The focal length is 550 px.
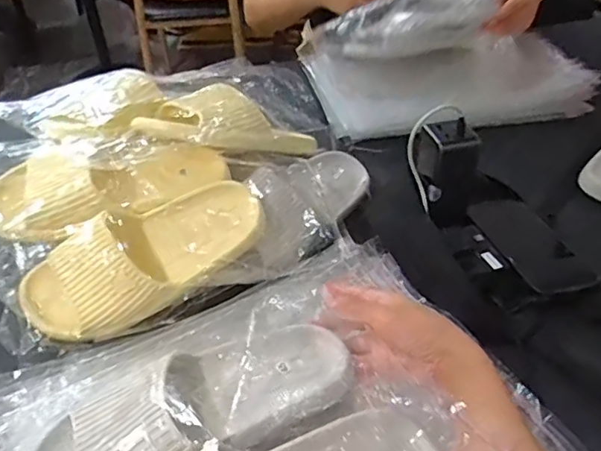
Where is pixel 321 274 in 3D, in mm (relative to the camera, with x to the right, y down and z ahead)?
(20, 50, 555)

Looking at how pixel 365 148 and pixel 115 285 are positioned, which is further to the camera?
pixel 365 148

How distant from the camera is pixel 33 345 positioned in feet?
1.711

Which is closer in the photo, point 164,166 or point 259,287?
point 259,287

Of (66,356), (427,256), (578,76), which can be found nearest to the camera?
(66,356)

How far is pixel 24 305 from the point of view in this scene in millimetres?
544

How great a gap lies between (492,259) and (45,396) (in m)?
0.457

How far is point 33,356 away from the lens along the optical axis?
20.33 inches

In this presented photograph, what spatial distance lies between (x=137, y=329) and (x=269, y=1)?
89.2 cm

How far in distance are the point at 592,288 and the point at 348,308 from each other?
11.71 inches

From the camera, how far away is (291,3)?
119.5cm

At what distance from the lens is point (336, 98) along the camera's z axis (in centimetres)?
91.6

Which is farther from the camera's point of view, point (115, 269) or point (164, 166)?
point (164, 166)

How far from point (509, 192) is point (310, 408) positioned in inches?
16.44

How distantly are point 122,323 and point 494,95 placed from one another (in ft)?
2.457

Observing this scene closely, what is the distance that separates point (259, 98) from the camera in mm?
749

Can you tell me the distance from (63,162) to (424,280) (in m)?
0.394

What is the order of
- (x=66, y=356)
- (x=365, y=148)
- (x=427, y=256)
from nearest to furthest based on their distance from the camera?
(x=66, y=356), (x=427, y=256), (x=365, y=148)

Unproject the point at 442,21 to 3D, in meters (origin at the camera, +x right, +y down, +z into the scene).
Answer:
(0.205, -0.294, 0.824)

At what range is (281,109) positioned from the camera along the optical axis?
74.5cm

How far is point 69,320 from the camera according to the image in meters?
0.547

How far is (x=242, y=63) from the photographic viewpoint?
31.67 inches

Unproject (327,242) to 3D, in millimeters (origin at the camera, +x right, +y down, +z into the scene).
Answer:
(28, 19, 592)
